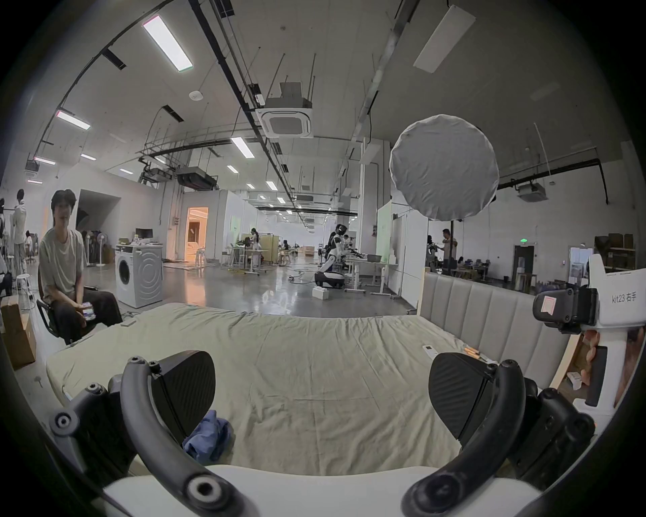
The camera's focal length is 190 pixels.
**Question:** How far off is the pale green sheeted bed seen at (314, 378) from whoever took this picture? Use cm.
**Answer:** 62.0 cm

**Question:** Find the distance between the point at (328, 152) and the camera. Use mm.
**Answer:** 6914 mm

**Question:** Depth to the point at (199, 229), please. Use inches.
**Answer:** 253.2 in

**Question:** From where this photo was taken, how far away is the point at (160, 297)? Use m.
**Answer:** 2.142 m

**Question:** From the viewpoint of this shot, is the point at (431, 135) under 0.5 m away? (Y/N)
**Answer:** N

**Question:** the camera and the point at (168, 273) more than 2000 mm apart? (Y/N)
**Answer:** Y

